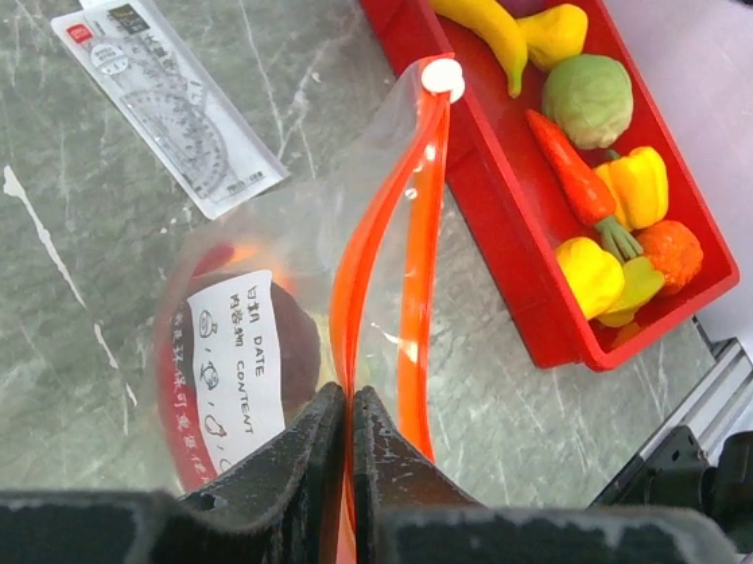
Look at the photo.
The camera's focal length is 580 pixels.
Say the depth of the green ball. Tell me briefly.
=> Roughly 23.0 in.
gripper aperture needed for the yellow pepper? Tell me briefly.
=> About 2.2 in, judging by the image.
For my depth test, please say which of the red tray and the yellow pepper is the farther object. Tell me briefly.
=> Looks like the yellow pepper.
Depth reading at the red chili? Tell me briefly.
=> 23.7 in.
